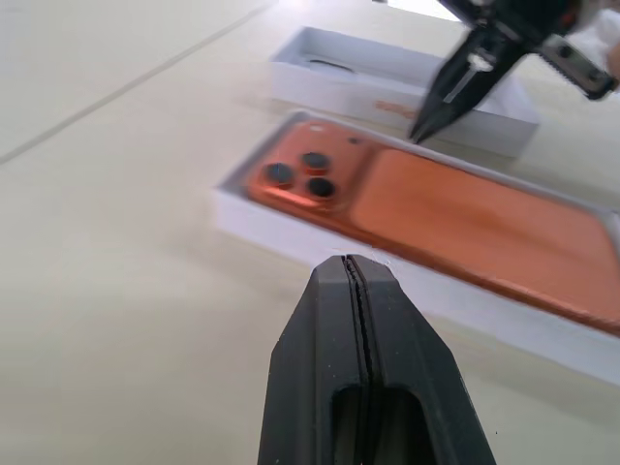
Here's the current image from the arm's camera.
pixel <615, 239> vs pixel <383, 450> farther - Pixel <615, 239>.
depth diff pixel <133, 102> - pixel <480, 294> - 10 centimetres.
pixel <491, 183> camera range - 18 centimetres.
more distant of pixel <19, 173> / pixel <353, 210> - Pixel <19, 173>.
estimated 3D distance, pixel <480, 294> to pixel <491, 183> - 7 centimetres.
